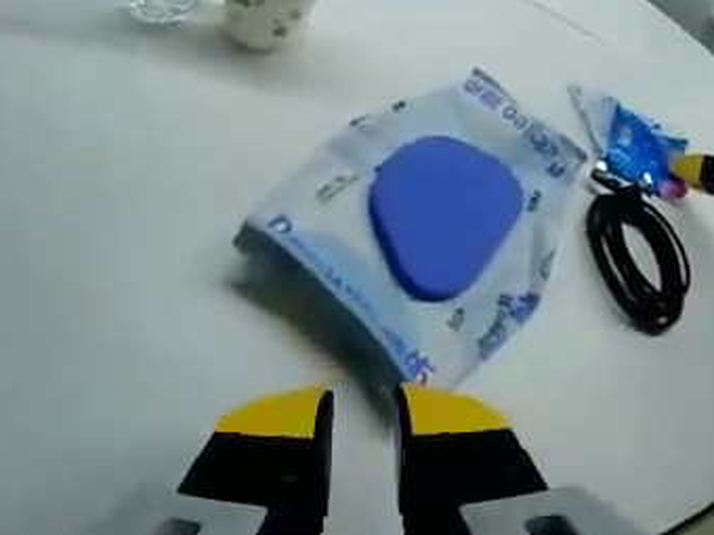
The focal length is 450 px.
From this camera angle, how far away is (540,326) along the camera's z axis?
224 mm

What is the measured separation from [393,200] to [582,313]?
13.3 centimetres

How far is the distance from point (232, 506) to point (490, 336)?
0.506 feet

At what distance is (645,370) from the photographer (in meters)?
0.237

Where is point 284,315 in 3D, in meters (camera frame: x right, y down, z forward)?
(-0.030, 0.020, 0.182)

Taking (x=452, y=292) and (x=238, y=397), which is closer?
(x=238, y=397)

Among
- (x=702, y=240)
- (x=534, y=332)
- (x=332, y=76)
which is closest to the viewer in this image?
(x=534, y=332)

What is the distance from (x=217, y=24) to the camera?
24.5cm

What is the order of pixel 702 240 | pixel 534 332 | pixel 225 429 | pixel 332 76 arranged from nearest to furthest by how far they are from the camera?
pixel 225 429 < pixel 534 332 < pixel 332 76 < pixel 702 240

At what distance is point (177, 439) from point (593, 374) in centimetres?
21.0

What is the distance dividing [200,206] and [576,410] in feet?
0.698

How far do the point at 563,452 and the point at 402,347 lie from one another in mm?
107

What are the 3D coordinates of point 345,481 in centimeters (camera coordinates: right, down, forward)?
(-0.5, 8.4, 16.0)

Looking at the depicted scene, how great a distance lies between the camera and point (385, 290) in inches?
7.55

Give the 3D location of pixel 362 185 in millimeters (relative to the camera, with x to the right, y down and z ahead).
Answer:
(3, -40, 215)

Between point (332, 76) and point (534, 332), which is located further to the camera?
point (332, 76)

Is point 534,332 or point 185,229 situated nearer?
point 185,229

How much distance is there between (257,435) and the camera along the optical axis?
0.295ft

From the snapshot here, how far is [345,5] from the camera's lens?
30.3cm

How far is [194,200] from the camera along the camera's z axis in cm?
18.9

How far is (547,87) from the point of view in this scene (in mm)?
351

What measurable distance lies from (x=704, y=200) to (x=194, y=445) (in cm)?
52.6

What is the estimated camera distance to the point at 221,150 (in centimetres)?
20.5
